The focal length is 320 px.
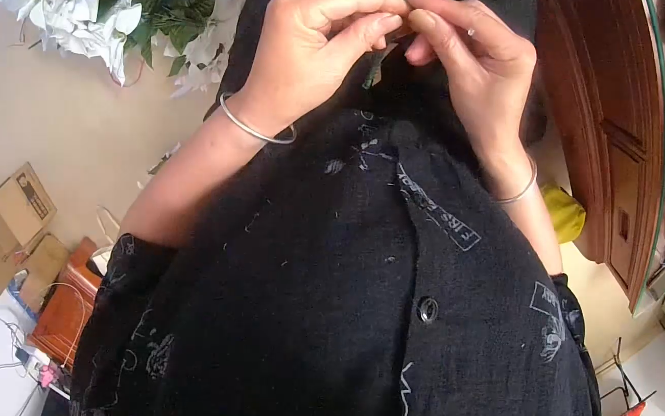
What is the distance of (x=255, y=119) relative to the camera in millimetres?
201

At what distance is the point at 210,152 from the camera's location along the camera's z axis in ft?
0.71

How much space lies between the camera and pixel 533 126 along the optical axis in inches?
25.20

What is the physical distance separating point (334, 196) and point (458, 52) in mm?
125

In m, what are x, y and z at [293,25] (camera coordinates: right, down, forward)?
(-0.023, -0.106, 0.159)

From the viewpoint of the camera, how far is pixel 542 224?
0.25 m

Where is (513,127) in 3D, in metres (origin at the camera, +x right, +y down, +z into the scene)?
(0.132, -0.058, 0.197)

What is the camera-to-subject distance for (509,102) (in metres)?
0.18

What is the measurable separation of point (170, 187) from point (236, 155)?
6.4cm

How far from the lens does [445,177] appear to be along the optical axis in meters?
0.21

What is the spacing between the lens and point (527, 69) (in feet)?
0.53

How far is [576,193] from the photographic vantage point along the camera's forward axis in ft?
1.84

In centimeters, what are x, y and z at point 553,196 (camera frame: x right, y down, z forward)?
(46.9, -2.0, 54.7)

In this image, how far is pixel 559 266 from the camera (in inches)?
10.89

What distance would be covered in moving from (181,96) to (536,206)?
0.72 meters

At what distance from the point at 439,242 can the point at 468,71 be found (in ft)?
0.38
